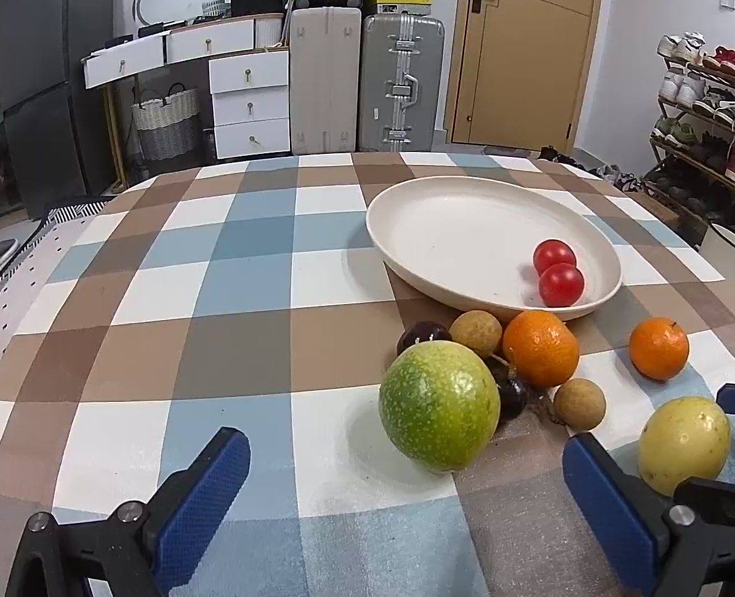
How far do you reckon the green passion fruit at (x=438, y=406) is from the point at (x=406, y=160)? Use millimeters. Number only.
455
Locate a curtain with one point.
Curtain not found.
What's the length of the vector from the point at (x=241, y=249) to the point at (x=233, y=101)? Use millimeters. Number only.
1719
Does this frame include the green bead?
Nope.
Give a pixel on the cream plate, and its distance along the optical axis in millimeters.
(x=452, y=232), 350 mm
